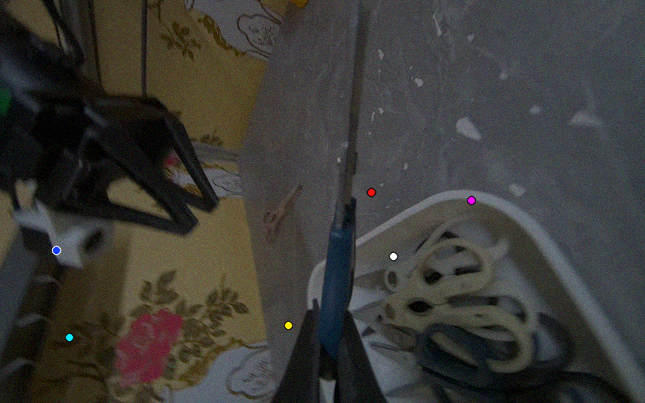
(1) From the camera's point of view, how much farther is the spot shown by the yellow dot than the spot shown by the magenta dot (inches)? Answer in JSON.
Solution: {"answer_in": 12.3}
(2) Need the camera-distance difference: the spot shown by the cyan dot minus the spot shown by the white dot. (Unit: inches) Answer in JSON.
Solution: {"answer_in": 6.3}
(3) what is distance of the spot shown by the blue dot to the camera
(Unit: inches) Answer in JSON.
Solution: {"answer_in": 6.6}
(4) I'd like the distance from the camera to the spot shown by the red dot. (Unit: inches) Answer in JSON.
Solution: {"answer_in": 11.5}
